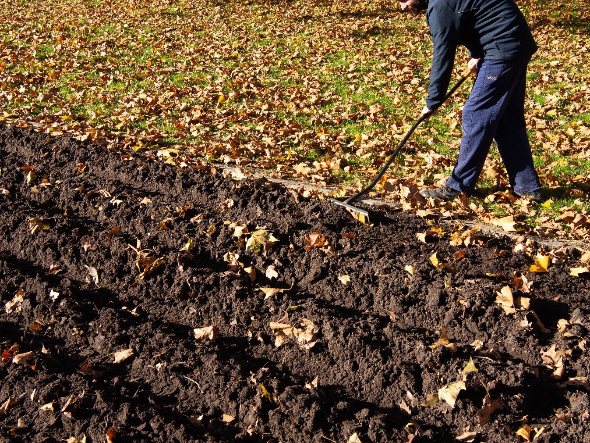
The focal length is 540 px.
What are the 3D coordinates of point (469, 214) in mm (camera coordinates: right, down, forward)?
(1412, -55, 4359)

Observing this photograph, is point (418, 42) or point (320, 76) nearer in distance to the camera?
point (320, 76)

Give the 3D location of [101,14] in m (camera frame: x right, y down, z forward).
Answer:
(-4.98, -5.33, 14.11)

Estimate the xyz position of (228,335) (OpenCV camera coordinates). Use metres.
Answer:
(-0.41, 0.70, 3.34)

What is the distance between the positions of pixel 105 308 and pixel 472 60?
132 inches

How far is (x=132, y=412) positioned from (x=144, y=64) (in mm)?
7887

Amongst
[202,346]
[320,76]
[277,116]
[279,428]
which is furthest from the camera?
[320,76]

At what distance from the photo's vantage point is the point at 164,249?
13.3 ft

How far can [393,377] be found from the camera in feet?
9.43

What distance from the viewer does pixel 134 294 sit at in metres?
3.78

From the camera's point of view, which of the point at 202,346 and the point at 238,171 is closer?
the point at 202,346

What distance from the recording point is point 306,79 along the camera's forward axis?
8.35 metres

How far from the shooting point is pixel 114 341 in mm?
3315

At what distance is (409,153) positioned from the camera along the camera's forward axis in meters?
5.60

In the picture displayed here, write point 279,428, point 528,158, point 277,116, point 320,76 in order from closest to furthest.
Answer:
1. point 279,428
2. point 528,158
3. point 277,116
4. point 320,76

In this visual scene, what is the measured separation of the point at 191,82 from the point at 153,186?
382cm

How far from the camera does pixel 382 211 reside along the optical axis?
437 cm

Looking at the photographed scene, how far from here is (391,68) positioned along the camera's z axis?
9109mm

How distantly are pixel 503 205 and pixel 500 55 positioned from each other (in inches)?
48.4

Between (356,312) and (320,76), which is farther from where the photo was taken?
(320,76)

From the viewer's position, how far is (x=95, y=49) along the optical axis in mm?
10669

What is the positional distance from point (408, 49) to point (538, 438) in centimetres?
930

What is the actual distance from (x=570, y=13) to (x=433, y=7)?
1150 cm
